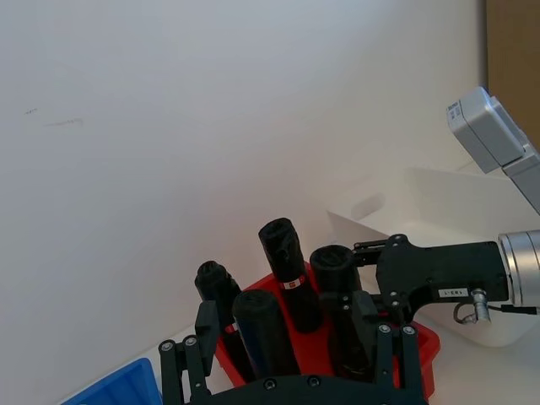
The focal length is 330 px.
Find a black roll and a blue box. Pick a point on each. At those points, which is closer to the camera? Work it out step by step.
Black roll: pixel (257, 312), depth ≈ 27.2 cm
Blue box: pixel (130, 386), depth ≈ 38.8 cm
Comparison: 27.2 < 38.8
Closer: black roll
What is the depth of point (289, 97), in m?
0.556
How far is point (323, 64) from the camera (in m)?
0.576
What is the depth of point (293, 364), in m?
0.302
